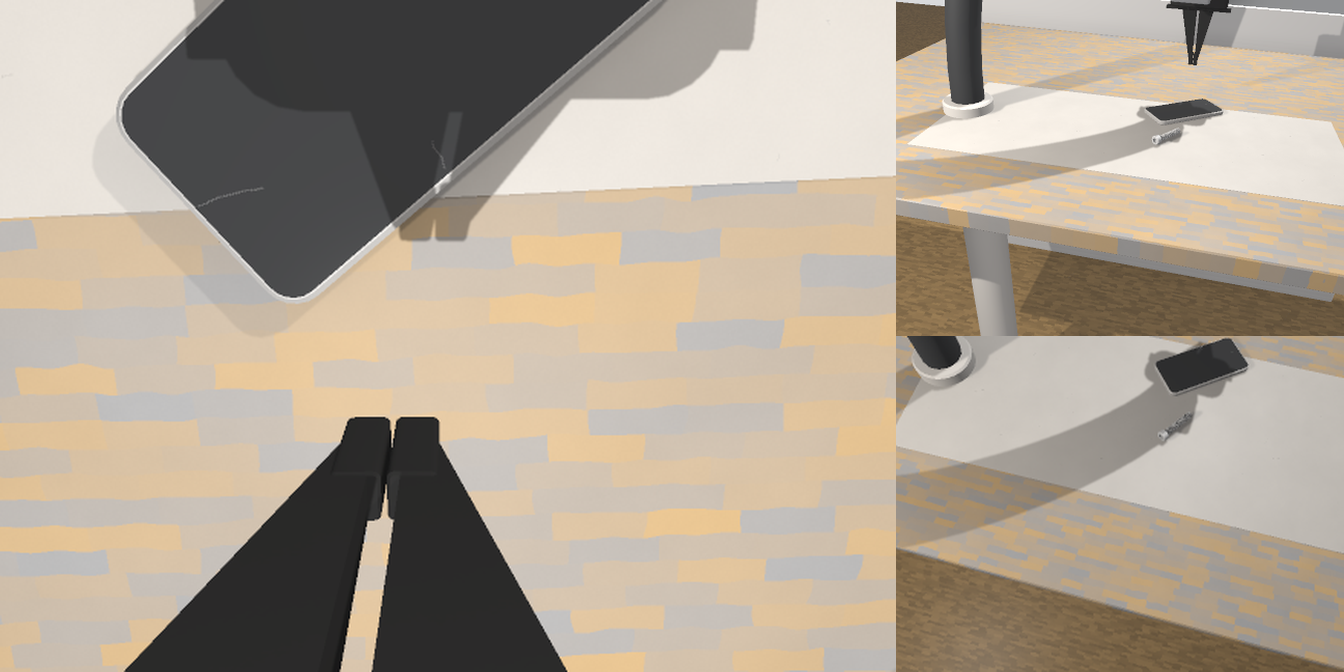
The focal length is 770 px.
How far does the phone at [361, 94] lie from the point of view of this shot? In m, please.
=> 0.187 m
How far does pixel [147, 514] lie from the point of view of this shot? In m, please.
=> 0.232 m
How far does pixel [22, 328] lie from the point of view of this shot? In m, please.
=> 0.216 m
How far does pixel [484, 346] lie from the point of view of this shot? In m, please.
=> 0.215 m
